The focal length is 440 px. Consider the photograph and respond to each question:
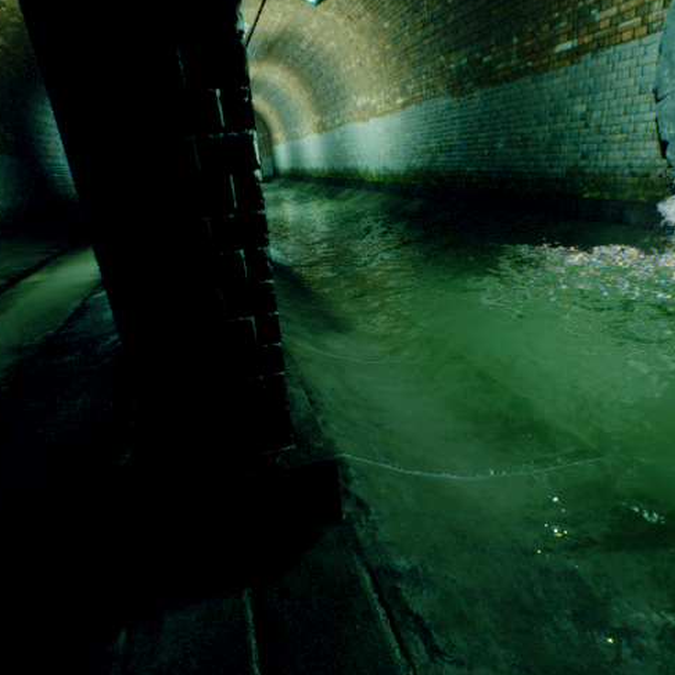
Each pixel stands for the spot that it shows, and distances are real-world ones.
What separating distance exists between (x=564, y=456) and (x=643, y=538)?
1.60ft

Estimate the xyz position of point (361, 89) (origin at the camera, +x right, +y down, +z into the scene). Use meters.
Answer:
(0.62, -6.74, 12.03)

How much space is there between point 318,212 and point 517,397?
1113cm

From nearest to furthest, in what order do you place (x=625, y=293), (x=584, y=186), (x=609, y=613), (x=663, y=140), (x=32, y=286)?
(x=609, y=613) < (x=625, y=293) < (x=663, y=140) < (x=584, y=186) < (x=32, y=286)

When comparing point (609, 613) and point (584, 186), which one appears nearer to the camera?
point (609, 613)

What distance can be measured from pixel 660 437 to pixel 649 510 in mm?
801

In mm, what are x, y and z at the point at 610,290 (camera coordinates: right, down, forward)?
(2516, -439, 4258)

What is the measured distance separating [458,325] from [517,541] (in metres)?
2.67

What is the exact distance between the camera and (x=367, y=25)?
977cm

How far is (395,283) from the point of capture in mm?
5525

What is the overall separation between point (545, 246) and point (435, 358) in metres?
3.40

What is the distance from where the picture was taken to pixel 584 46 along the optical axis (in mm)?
5434

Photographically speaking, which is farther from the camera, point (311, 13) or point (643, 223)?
point (311, 13)

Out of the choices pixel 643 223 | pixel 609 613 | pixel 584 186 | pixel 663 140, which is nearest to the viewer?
pixel 609 613

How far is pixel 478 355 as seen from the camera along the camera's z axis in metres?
3.51

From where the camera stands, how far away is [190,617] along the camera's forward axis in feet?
3.73

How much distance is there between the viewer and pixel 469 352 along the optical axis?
3.57 meters

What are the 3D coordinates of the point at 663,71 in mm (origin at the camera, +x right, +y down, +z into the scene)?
(3086, -2534, 4381)

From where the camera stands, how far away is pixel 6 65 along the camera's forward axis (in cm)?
1022

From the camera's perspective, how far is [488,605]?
1.28 m

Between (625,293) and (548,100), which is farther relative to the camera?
(548,100)

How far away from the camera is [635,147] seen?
5103mm

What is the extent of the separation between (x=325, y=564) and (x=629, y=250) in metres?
5.00
